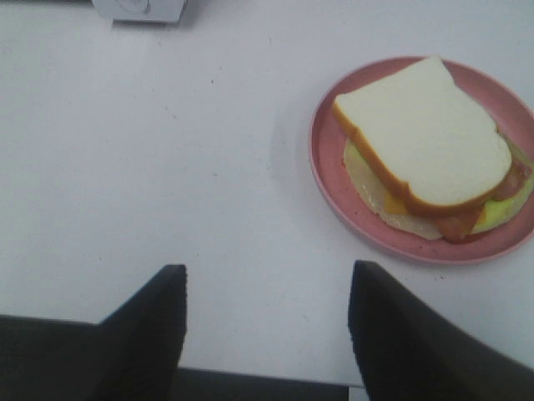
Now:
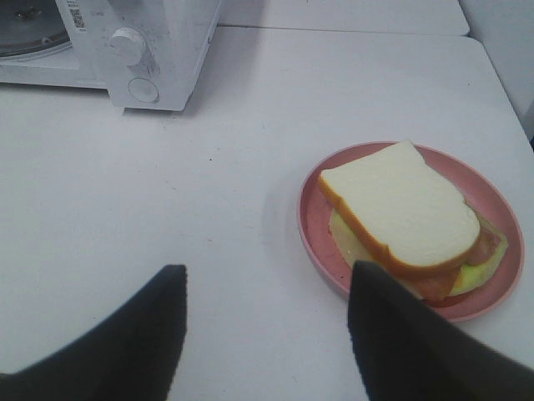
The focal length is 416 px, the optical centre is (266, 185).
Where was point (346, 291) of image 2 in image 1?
[358, 229]
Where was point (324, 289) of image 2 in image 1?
[337, 225]
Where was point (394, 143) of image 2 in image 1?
[420, 58]
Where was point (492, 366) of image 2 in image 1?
on the gripper
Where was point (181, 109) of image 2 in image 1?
[176, 19]
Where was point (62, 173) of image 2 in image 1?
[52, 99]
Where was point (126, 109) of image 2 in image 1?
[115, 22]
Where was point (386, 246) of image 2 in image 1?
[406, 183]
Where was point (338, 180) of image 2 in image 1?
[354, 107]
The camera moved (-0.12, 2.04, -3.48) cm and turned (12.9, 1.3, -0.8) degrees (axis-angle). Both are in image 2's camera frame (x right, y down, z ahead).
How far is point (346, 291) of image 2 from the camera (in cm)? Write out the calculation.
Same point in image 1: (358, 229)
Lens distortion: small
Without the rotation = (358, 229) rotated by (-12.9, -1.3, 0.8) degrees = (351, 329)
Disparity in y = 329 - 291 = 38 px
Pixels from centre = 329 - 185 = 144 px
Depth = (focal length · move down - pixels from centre · move ahead) / disparity = (416 · 2.04 - 144 · (-3.48)) / 38 = (848.64 - (-501.12)) / 38 = 1349.76 / 38 = 35.5 cm
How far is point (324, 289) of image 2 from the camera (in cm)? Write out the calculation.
Same point in image 1: (337, 225)
Lens distortion: small
Without the rotation = (337, 225) rotated by (-12.9, -1.3, 0.8) degrees = (329, 324)
Disparity in y = 324 - 289 = 35 px
Pixels from centre = 324 - 185 = 139 px
Depth = (focal length · move down - pixels from centre · move ahead) / disparity = (416 · 2.04 - 139 · (-3.48)) / 35 = (848.64 - (-483.72)) / 35 = 1332.36 / 35 = 38.1 cm
